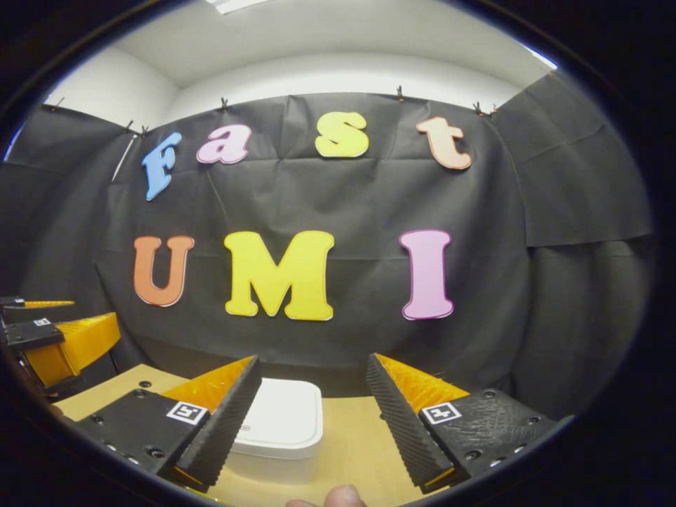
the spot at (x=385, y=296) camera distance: 640 mm
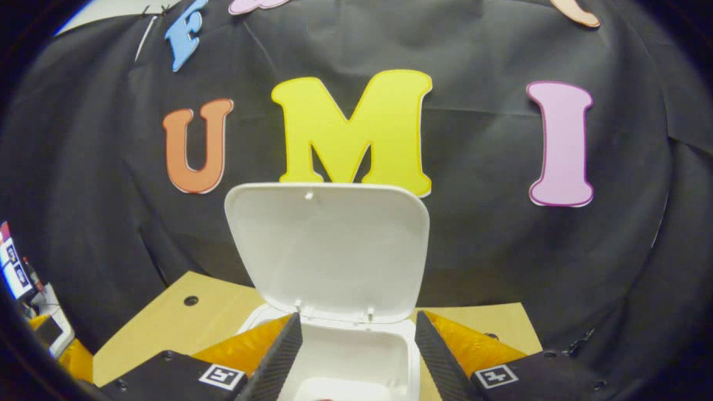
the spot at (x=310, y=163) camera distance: 536 mm
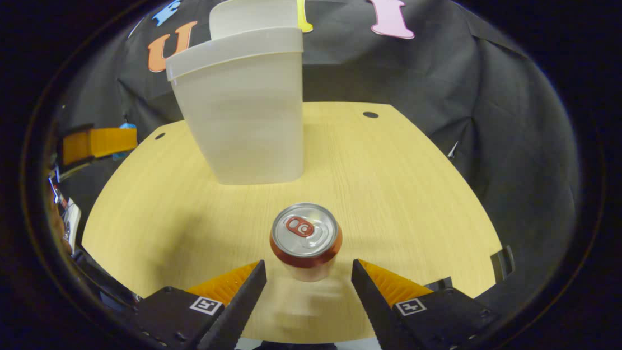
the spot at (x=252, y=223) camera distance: 255 mm
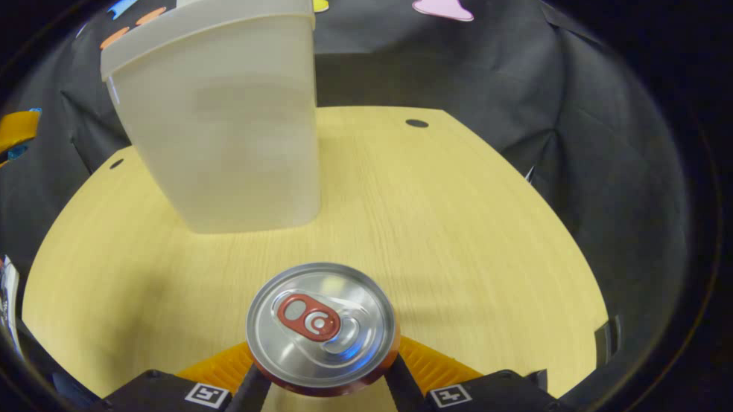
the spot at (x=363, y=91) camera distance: 574 mm
